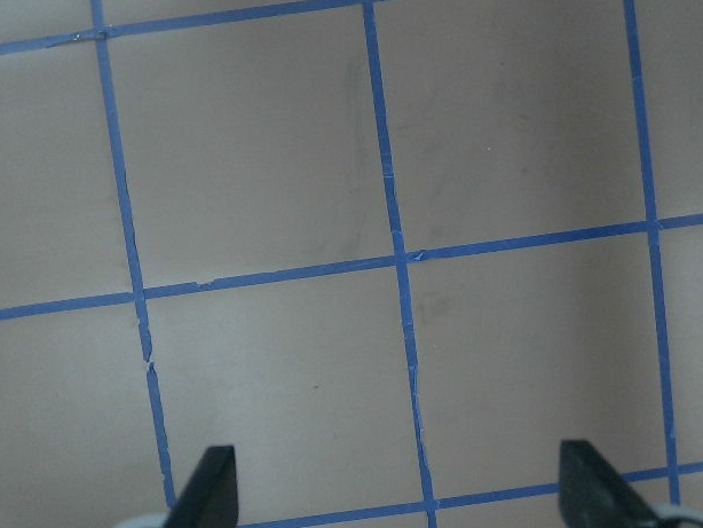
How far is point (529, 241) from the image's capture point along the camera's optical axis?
0.49 metres

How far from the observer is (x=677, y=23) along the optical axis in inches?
18.72

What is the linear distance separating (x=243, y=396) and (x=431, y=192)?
0.846 ft

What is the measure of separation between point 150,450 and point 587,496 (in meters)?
0.46

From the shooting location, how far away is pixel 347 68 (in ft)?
1.57

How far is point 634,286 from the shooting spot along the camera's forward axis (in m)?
0.49

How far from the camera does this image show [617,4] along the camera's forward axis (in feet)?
1.56

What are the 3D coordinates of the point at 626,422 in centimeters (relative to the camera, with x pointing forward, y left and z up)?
(50.3, -26.2, -15.0)

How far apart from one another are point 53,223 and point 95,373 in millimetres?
143

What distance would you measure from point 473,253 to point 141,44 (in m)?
0.35

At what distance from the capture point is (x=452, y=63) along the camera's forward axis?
0.48m

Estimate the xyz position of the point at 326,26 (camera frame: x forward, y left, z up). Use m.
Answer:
(0.475, 0.022, 0.212)

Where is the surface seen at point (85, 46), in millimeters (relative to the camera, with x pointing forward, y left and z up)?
(474, 238, 195)

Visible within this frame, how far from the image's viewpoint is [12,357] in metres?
0.49

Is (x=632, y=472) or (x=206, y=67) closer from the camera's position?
(x=206, y=67)

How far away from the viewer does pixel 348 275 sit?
0.49m

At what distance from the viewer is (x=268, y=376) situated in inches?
19.59

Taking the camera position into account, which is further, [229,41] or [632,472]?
[632,472]

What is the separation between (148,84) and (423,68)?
247mm

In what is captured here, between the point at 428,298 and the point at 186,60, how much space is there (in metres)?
0.31
